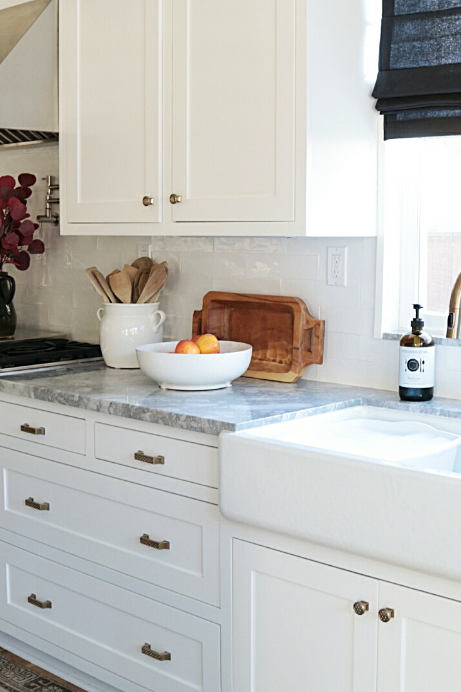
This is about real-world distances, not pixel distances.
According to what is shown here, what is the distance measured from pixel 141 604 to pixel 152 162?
1.32m

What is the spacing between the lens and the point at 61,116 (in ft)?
11.1

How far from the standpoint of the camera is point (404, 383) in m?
2.72

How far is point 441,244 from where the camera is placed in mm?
2867

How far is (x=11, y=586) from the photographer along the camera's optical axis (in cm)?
320

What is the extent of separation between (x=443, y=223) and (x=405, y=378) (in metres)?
0.49

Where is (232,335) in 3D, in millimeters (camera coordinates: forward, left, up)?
(3219, -8, 36)

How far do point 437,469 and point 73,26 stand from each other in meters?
1.94

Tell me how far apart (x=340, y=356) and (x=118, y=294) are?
2.76ft

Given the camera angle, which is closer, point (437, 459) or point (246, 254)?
point (437, 459)

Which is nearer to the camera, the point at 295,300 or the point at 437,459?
the point at 437,459

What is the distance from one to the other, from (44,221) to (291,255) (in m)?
1.22

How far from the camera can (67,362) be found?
3.43 m

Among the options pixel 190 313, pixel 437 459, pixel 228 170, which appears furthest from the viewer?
pixel 190 313

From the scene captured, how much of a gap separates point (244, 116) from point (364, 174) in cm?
39

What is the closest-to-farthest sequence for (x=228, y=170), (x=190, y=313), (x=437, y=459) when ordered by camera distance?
(x=437, y=459) < (x=228, y=170) < (x=190, y=313)

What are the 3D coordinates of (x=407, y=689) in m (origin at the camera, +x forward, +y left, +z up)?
(2.08, -0.37, -0.72)

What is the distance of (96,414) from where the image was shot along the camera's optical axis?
280cm

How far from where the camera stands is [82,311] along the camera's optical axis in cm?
395

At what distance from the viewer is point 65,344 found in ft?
12.3

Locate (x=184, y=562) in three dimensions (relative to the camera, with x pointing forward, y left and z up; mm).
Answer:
(2565, 118, -556)

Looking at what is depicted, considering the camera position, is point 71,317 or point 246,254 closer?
point 246,254

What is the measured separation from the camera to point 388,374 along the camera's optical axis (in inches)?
114
